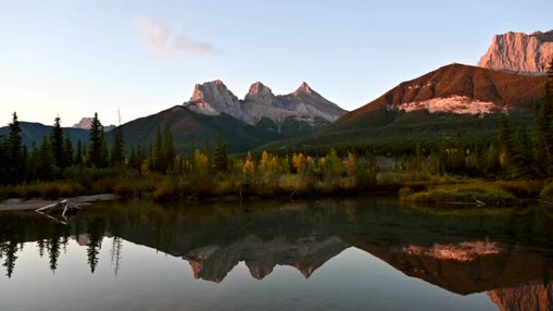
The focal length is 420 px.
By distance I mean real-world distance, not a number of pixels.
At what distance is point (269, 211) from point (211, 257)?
22423mm

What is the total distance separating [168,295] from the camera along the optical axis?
1515 centimetres

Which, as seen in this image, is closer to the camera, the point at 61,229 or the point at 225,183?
the point at 61,229

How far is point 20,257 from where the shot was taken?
21.8 meters

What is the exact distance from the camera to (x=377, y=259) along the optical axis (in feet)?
69.2

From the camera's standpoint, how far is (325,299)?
47.4 feet

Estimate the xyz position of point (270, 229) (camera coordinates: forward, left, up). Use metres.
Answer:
(31.81, 0.46, -5.63)

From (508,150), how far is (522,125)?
1352 centimetres

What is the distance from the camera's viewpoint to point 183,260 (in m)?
21.5

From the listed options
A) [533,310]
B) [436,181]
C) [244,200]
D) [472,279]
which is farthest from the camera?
[436,181]

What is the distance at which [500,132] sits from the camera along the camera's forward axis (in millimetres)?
76812

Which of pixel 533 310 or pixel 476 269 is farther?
pixel 476 269

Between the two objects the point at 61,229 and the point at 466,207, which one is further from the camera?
the point at 466,207

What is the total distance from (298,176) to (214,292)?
55201 mm

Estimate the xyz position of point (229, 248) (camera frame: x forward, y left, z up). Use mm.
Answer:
(24469, 2786, -5476)

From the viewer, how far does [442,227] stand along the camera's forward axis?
30.9 metres

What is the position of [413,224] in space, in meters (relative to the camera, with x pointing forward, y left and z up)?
(32.50, -10.72, -5.44)

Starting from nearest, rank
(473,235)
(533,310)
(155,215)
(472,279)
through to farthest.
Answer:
(533,310) → (472,279) → (473,235) → (155,215)

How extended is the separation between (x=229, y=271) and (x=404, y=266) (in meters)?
8.11

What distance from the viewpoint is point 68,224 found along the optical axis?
111ft

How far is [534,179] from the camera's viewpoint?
62375 millimetres

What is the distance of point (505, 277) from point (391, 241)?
9.33 metres

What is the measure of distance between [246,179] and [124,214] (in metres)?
24.0
